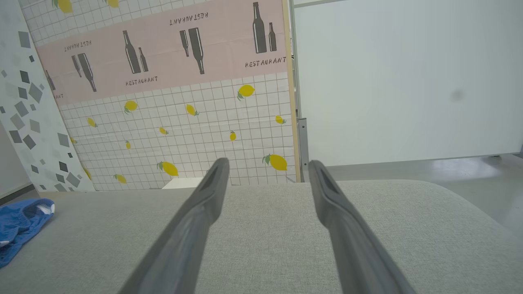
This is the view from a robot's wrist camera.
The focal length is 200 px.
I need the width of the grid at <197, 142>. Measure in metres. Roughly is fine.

0.47

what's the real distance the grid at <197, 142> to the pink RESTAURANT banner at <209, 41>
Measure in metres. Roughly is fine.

0.47

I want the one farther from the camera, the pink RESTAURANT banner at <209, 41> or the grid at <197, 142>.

grid

